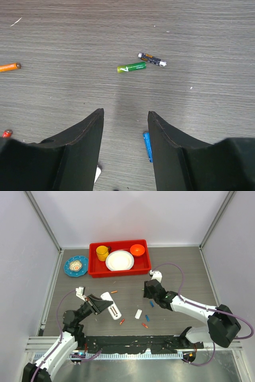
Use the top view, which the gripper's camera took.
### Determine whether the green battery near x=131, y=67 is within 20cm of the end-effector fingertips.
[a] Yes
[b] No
a

